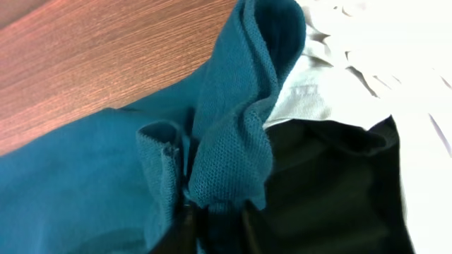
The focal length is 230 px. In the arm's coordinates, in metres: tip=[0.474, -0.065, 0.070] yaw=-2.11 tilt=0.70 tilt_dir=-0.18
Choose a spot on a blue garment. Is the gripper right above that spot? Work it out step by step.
Blue garment: at (97, 180)
Where the gripper would land: (223, 210)
Offset right in the image ≈ -0.143 m
Offset up in the image ≈ 0.009 m
Image right, in the arm's axes = (cos(yaw), sin(yaw)) = (cos(-2.11), sin(-2.11)) = (-0.513, -0.858)
Image up, in the arm's axes = (-sin(yaw), cos(yaw)) = (0.858, -0.513)
Move = offset right × image right + offset up × image up = -0.143 × (-0.513, -0.858) + 0.009 × (0.858, -0.513) = (0.081, 0.118) m
Target = tip + move = (0.474, -0.065) + (0.081, 0.118) = (0.555, 0.053) m
Distance to move = √(0.081² + 0.118²) = 0.143 m
Lined up (within 0.02 m)? 0.143 ≥ 0.02, so no
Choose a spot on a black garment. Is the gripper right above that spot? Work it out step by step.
Black garment: at (333, 210)
Where the gripper would land: (223, 210)
Offset right in the image ≈ 0.053 m
Offset up in the image ≈ -0.007 m
Image right, in the arm's axes = (cos(yaw), sin(yaw)) = (cos(-2.11), sin(-2.11)) = (-0.513, -0.858)
Image up, in the arm's axes = (-sin(yaw), cos(yaw)) = (0.858, -0.513)
Move = offset right × image right + offset up × image up = 0.053 × (-0.513, -0.858) + (-0.007) × (0.858, -0.513) = (-0.033, -0.042) m
Target = tip + move = (0.474, -0.065) + (-0.033, -0.042) = (0.441, -0.107) m
Distance to move = √((-0.033)² + (-0.042)²) = 0.053 m
Lined up (within 0.02 m)? 0.053 ≥ 0.02, so no
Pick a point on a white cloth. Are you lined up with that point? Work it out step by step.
White cloth: at (383, 37)
Where the gripper would land: (223, 210)
Offset right in the image ≈ 0.089 m
Offset up in the image ≈ 0.101 m
Image right, in the arm's axes = (cos(yaw), sin(yaw)) = (cos(-2.11), sin(-2.11)) = (-0.513, -0.858)
Image up, in the arm's axes = (-sin(yaw), cos(yaw)) = (0.858, -0.513)
Move = offset right × image right + offset up × image up = 0.089 × (-0.513, -0.858) + 0.101 × (0.858, -0.513) = (0.041, -0.128) m
Target = tip + move = (0.474, -0.065) + (0.041, -0.128) = (0.515, -0.193) m
Distance to move = √(0.041² + (-0.128)²) = 0.134 m
Lined up (within 0.02 m)? 0.134 ≥ 0.02, so no
